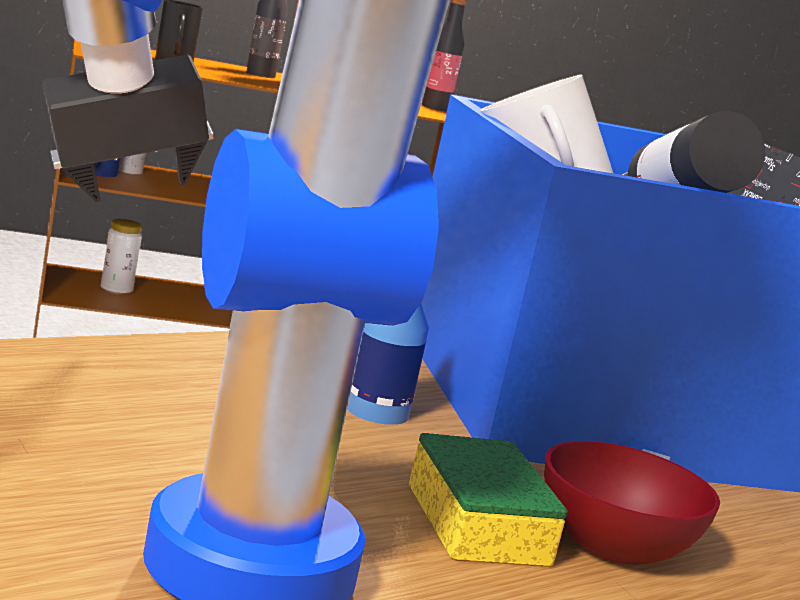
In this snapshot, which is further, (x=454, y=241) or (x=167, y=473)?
(x=454, y=241)

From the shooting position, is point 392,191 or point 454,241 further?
point 454,241

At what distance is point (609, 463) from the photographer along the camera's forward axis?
91.8cm

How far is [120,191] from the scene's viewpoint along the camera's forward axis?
2.503 meters

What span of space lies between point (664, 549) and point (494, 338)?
229 mm

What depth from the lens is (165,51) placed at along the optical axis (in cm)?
254.3

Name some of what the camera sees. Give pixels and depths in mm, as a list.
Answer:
- sponge (486, 501): 804 mm
- bowl (630, 490): 915 mm

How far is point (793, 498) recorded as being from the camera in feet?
3.384

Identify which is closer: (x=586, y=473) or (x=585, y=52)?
(x=586, y=473)

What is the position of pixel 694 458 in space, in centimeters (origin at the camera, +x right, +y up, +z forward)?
(22.4, -12.1, 101.8)

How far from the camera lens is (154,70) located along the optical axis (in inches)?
43.38

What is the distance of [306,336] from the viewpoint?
2.199 feet

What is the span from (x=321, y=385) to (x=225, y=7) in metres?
3.226

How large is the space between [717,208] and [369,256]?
390mm

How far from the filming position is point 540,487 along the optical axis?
842mm

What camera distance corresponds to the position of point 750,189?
1157mm

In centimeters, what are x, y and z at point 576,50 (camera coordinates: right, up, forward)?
(53.0, 74.9, 401.7)

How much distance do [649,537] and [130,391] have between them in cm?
38.2
